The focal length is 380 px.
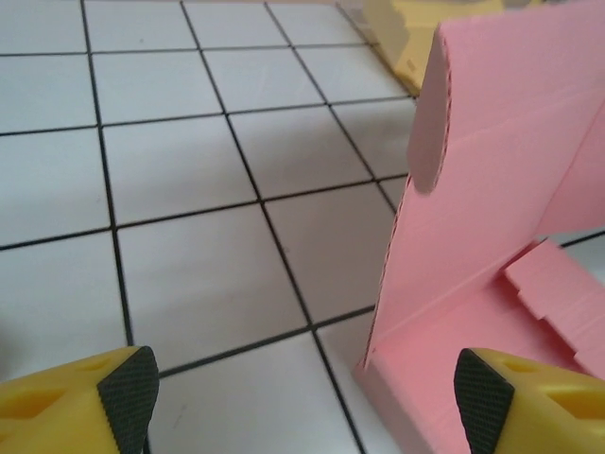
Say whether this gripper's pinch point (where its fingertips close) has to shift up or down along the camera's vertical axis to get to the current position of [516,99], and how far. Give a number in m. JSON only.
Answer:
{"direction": "up", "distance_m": 0.079}

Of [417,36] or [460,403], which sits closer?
[460,403]

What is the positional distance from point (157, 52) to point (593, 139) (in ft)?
1.169

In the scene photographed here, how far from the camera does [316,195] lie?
28.8cm

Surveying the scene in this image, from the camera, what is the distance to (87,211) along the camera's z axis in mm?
243

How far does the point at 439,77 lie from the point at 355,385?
170 millimetres

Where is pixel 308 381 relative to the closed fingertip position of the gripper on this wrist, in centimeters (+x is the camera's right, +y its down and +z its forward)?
(0.3, 5.0, 11.3)

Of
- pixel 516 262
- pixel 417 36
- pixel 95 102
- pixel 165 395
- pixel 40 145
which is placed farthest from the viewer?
pixel 417 36

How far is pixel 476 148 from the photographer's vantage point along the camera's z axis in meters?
0.133

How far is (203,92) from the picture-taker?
0.335 m

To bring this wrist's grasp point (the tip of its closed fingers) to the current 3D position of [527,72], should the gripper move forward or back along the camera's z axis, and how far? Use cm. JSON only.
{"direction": "forward", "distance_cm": 3.0}

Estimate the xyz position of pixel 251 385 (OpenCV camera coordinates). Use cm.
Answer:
(-2.6, 8.4, 20.1)

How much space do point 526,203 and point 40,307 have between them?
272 mm

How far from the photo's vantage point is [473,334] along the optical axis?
0.242m

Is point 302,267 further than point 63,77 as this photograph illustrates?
No

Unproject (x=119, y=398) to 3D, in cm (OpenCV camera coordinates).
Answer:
(-3.8, 3.5, 7.7)

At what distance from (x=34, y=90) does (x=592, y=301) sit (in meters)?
0.429

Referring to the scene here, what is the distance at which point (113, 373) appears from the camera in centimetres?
7.5

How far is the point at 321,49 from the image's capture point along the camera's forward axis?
0.415 m

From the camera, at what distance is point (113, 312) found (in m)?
0.209

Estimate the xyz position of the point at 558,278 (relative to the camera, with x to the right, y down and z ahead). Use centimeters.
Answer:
(16.3, 3.1, 23.5)

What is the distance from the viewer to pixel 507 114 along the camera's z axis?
0.131 metres

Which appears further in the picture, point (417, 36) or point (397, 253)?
point (417, 36)

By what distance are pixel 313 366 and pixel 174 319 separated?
0.275ft

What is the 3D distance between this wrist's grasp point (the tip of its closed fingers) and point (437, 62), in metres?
0.086

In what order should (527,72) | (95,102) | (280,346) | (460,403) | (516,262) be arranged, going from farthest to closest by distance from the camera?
(95,102) > (516,262) > (280,346) > (527,72) > (460,403)

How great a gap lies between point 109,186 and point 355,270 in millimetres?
180
